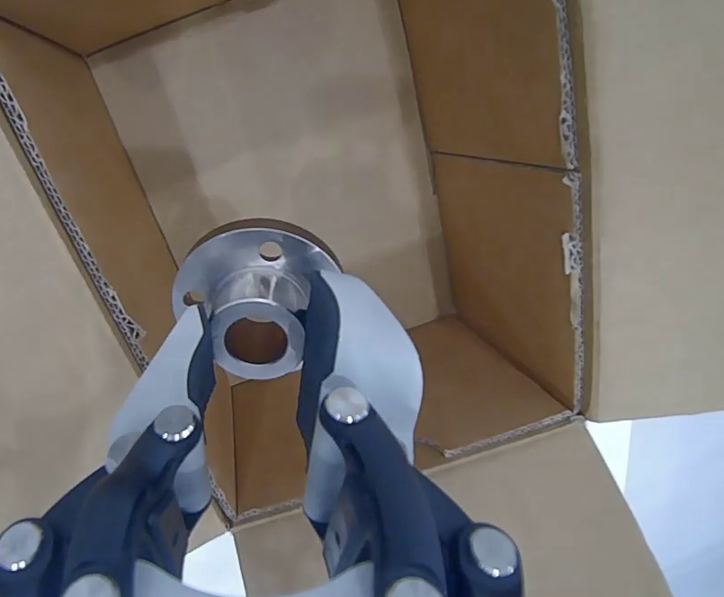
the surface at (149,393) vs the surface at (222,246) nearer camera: the surface at (149,393)
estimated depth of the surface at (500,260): 31.3 cm
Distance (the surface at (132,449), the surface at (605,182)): 22.5 cm
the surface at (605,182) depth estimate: 21.7 cm
